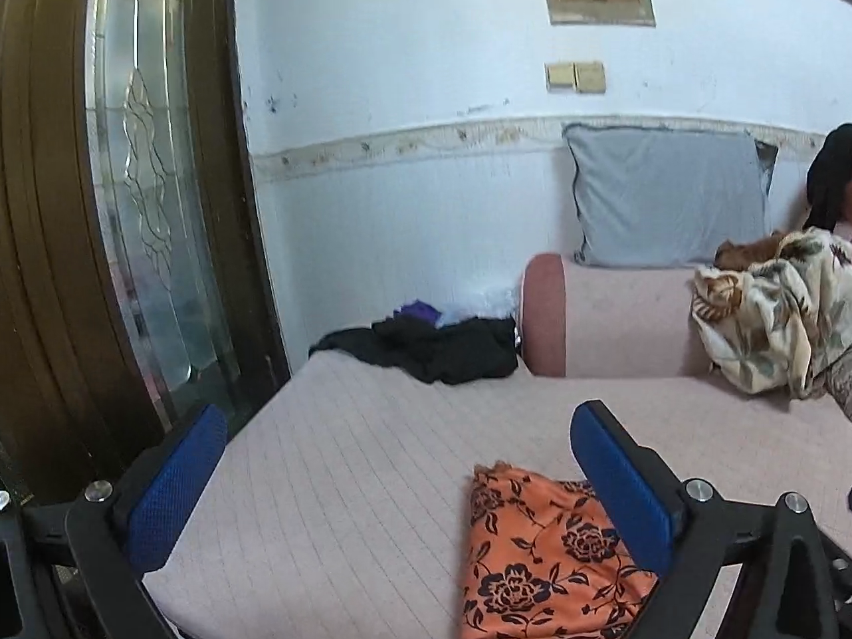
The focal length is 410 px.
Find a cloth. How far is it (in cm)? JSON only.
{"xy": [549, 577], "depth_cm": 32.6}
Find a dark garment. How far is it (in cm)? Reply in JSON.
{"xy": [476, 349], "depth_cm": 85.7}
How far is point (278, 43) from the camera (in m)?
1.13
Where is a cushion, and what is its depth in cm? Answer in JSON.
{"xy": [656, 195], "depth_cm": 84.4}
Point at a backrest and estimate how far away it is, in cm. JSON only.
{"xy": [590, 322], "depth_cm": 83.2}
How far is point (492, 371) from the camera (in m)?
0.84
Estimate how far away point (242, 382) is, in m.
1.18
